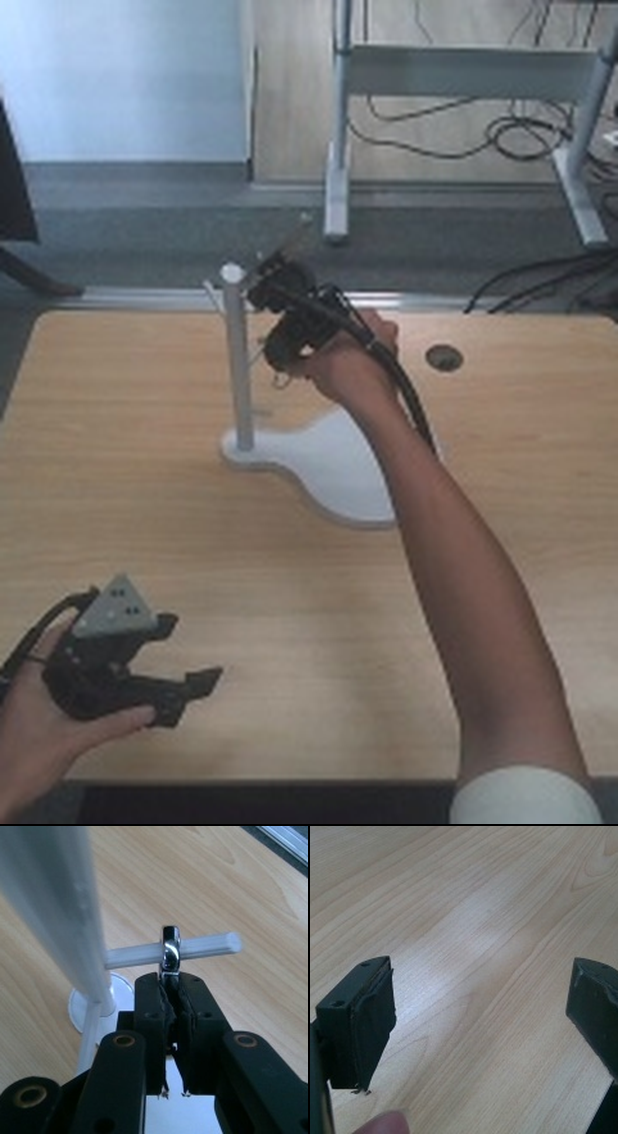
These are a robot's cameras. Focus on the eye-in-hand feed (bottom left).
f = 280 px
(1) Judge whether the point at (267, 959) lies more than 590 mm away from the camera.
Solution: no
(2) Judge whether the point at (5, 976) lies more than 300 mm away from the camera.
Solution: no
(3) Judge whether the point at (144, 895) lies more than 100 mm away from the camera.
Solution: yes
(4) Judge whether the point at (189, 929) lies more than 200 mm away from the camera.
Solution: yes
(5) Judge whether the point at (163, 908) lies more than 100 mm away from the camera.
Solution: yes
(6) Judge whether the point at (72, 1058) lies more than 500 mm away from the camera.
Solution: no
